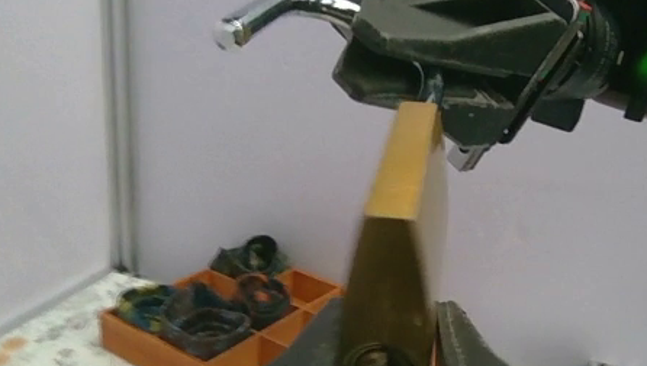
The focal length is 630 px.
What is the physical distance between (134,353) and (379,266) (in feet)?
2.29

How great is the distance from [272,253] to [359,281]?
78.3 centimetres

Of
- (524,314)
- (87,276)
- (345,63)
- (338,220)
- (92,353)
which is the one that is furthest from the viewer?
(87,276)

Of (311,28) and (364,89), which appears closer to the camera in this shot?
(364,89)

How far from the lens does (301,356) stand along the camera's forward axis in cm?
10.4

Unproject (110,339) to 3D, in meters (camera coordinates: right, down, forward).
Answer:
(-0.249, 0.186, 0.762)

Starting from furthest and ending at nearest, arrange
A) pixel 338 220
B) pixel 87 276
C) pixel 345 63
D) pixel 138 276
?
pixel 138 276 > pixel 87 276 > pixel 338 220 > pixel 345 63

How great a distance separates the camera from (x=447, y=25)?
0.632 feet

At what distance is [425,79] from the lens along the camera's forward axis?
186mm

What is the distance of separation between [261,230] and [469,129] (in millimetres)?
747

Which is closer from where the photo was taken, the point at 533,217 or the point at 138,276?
the point at 533,217

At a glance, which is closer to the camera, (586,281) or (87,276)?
(586,281)

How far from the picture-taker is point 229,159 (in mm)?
932

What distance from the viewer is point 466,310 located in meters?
0.85

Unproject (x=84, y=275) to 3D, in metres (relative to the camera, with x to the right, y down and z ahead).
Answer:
(-0.348, 0.138, 0.960)

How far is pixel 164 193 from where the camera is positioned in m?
0.99

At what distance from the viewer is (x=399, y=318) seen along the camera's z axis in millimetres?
107

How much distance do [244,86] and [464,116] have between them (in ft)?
2.34

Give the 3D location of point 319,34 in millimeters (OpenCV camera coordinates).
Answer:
(-1, -192, 837)

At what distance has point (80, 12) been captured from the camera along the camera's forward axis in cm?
87.9

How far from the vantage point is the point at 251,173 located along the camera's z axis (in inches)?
36.38

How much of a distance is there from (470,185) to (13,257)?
1.950ft

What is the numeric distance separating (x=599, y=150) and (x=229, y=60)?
0.51 meters
